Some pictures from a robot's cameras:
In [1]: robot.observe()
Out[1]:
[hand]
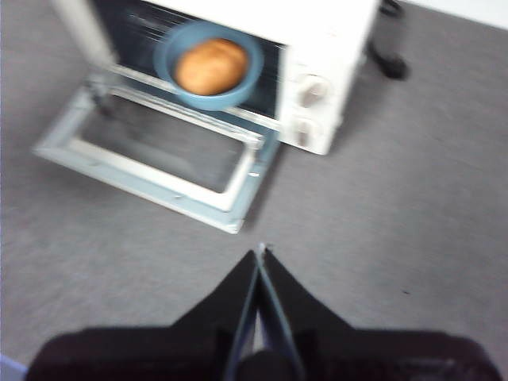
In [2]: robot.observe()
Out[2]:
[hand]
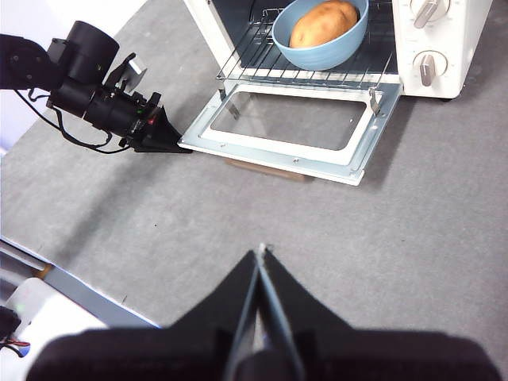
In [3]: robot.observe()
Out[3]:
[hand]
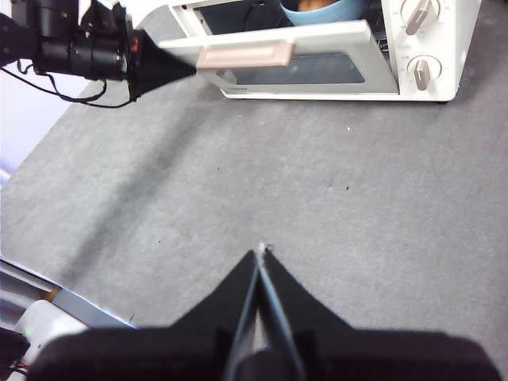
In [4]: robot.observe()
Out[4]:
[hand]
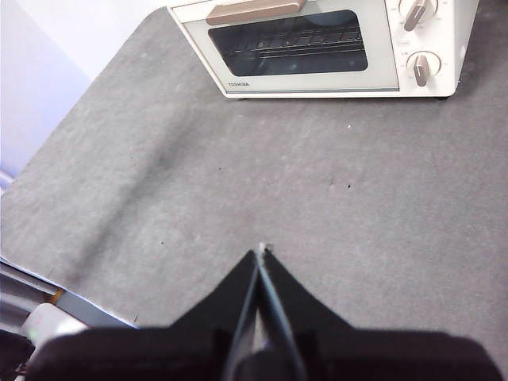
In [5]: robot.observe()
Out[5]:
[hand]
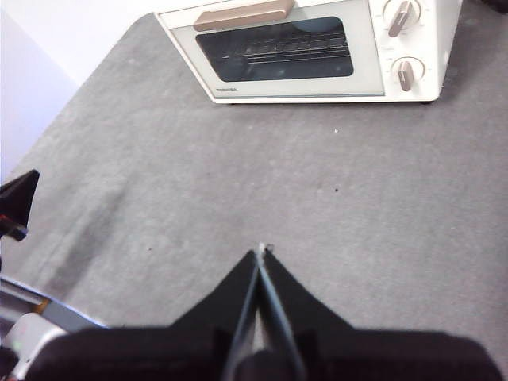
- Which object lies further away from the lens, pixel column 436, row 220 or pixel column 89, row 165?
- Pixel column 89, row 165 is the more distant one.
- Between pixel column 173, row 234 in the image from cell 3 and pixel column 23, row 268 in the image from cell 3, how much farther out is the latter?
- Approximately 9.2 centimetres.
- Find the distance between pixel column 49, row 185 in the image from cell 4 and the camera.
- It's roughly 75.6 centimetres from the lens.
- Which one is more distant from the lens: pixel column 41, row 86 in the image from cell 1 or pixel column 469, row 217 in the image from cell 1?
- I'd go with pixel column 41, row 86 in the image from cell 1.
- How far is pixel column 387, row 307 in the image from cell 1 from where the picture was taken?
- That's 44.6 centimetres.
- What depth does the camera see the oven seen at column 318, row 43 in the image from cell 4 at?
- The camera is 46.3 centimetres from the oven seen at column 318, row 43 in the image from cell 4.
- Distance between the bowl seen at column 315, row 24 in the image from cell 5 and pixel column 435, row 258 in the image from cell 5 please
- Looks like 29.7 centimetres.
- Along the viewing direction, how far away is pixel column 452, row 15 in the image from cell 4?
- Pixel column 452, row 15 in the image from cell 4 sits about 35.7 centimetres away.
